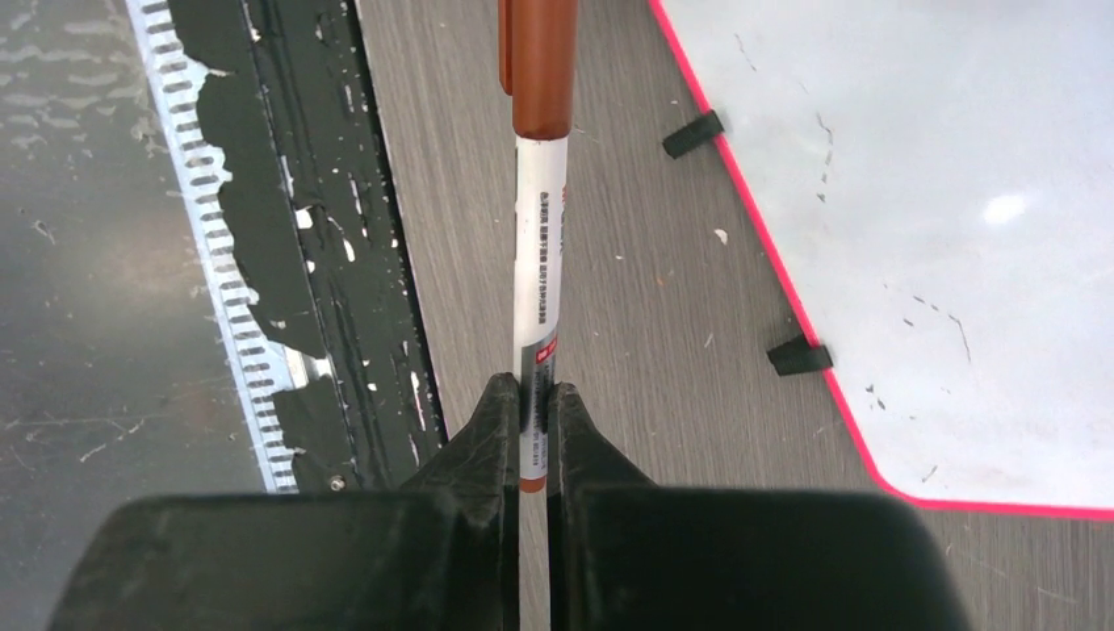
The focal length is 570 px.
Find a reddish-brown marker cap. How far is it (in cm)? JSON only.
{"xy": [551, 65], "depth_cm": 9.6}
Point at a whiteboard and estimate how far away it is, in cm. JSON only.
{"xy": [914, 143], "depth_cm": 24.4}
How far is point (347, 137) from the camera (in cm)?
34.1
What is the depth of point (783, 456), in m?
0.37
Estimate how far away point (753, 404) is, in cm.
36.3
